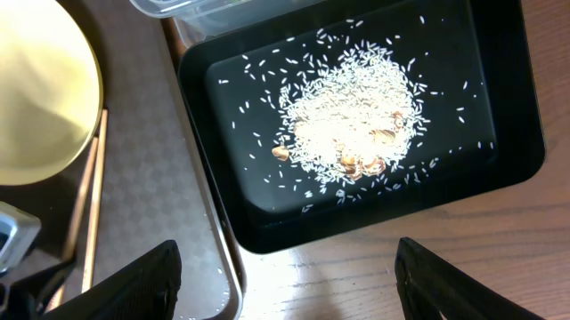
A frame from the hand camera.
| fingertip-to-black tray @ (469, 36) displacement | right: 7 inches, up: 3 inches, forward: 8 inches |
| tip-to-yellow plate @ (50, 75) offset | left: 9 inches, up: 1 inch, forward: 8 inches |
